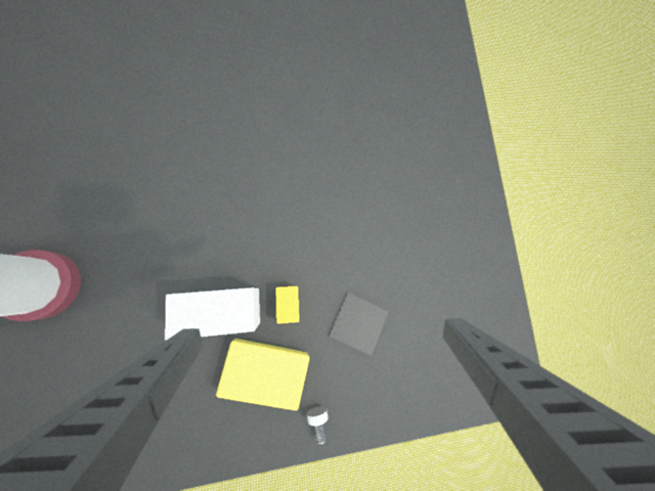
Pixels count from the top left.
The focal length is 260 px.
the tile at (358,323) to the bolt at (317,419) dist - 140 millimeters
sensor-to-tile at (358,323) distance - 404 millimeters
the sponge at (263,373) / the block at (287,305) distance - 95 millimeters
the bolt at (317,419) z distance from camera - 349 millimeters
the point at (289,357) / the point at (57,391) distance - 294 millimeters
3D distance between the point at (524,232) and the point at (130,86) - 1906 millimeters
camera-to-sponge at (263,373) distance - 347 millimeters
